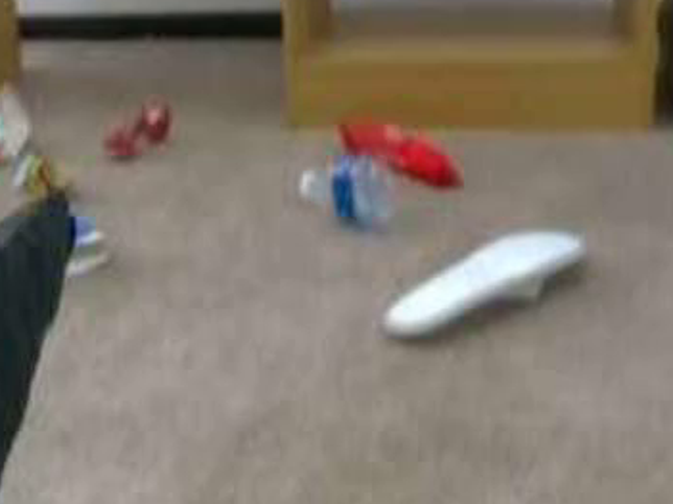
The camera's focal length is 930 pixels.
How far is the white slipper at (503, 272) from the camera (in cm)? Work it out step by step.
Real size ≈ 22.0 cm
Edges: (385, 313), (583, 245)
Size in pixels = √((583 − 385)² + (313 − 245)²) = 209 px
Depth = focal length × real size ÷ size in pixels = 930 × 22.0 ÷ 209 = 97.9 cm
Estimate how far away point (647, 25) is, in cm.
137.8
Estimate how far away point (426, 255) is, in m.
1.055
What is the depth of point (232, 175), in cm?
130.8
